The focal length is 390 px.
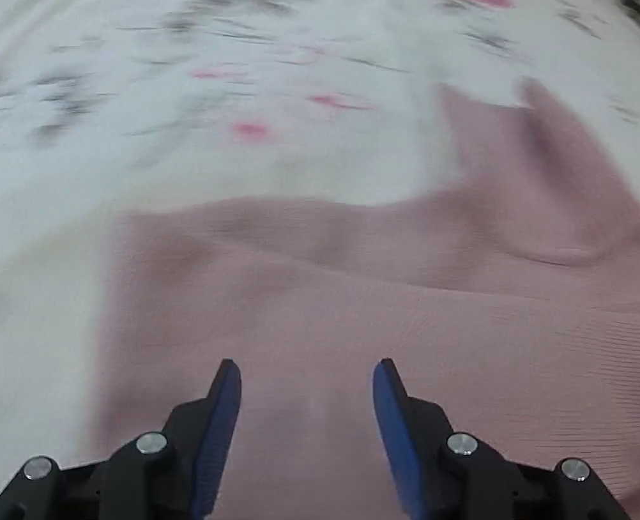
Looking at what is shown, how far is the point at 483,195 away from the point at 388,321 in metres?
0.101

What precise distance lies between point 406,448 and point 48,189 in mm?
240

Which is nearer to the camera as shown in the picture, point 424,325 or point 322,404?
point 322,404

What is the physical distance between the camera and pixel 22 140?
0.732 feet

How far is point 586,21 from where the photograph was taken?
1.569 ft

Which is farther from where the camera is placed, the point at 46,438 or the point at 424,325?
the point at 424,325

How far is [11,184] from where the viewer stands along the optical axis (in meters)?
0.199

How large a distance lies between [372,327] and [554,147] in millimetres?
199

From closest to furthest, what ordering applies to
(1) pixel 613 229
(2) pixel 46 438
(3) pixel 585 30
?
(2) pixel 46 438, (1) pixel 613 229, (3) pixel 585 30

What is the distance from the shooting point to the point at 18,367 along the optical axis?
0.470ft

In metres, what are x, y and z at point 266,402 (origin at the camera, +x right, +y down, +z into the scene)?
(-0.023, 0.060, 0.157)

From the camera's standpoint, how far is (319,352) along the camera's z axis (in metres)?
0.172

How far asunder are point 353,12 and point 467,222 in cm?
29.7

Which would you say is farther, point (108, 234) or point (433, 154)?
point (433, 154)

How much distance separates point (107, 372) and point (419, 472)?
0.140 m

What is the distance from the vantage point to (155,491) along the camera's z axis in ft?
0.204

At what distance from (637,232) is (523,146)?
111 mm

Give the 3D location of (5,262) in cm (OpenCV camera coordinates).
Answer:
(-17.5, -0.1, 16.7)

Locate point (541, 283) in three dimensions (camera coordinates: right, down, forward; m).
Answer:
(0.132, 0.013, 0.207)

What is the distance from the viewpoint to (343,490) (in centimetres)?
14.0

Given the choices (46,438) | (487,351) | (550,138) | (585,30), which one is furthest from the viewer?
(585,30)

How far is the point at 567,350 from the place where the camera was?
18.3 cm

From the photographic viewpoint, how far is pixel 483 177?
0.743 ft
